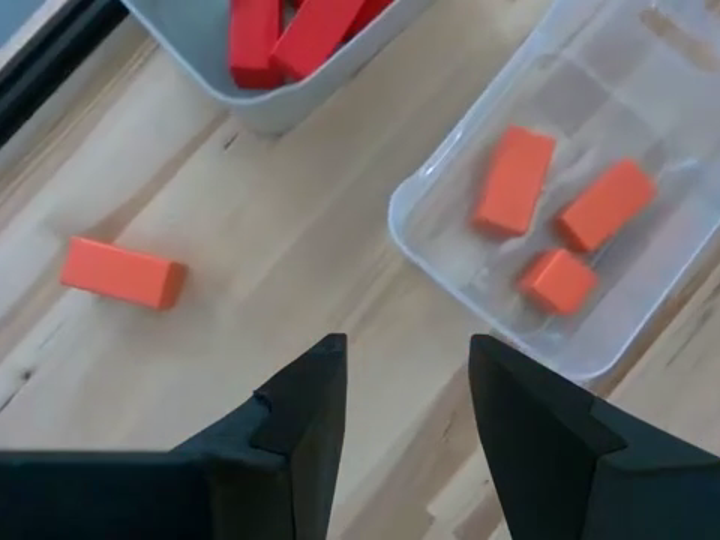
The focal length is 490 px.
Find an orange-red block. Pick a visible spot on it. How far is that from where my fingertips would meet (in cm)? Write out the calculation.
Where the fingertips would meet: at (417, 359), depth: about 11.0 cm
Orange-red block: at (117, 272), depth: about 28.3 cm
Ahead = object depth - fingertip depth = 28.3 - 11.0 = 17.3 cm
Right of the fingertips: about -15.9 cm
Down from the fingertips: about -2.0 cm
Distance = sqrt(ahead^2 + right^2 + down^2) = sqrt(17.3^2 + (-15.9)^2 + (-2.0)^2) = 23.6 cm
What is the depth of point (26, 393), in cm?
30.6
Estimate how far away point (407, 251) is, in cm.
31.5
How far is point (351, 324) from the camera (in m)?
0.315
